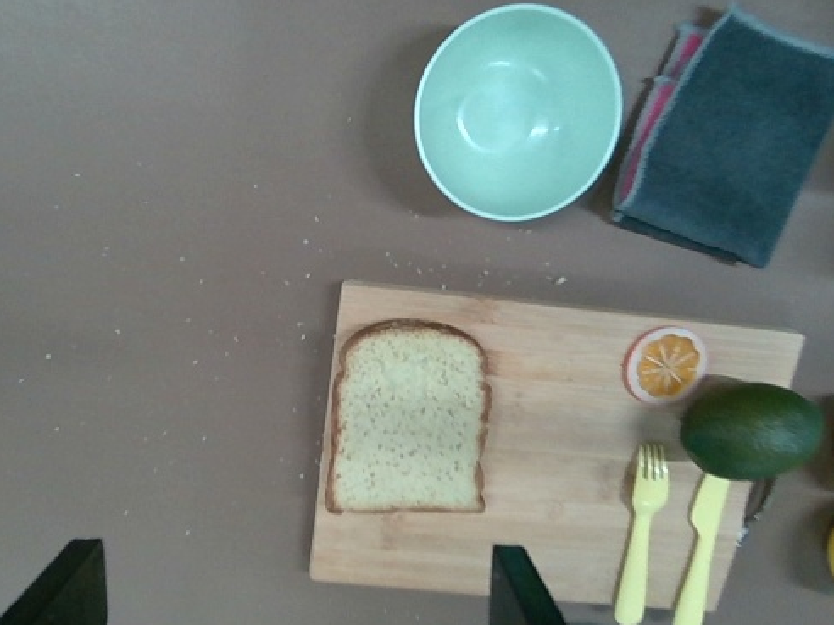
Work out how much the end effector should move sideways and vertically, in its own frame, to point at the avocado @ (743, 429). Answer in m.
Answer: right: 0.267, then down: 0.038
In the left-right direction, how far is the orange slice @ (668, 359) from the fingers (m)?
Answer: right: 0.238
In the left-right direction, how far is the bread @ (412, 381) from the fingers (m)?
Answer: right: 0.058
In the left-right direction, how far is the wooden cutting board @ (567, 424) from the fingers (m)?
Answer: right: 0.172
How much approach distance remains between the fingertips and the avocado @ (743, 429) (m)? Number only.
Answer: 0.247
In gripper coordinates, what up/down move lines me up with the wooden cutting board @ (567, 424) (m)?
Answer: down: 0.050
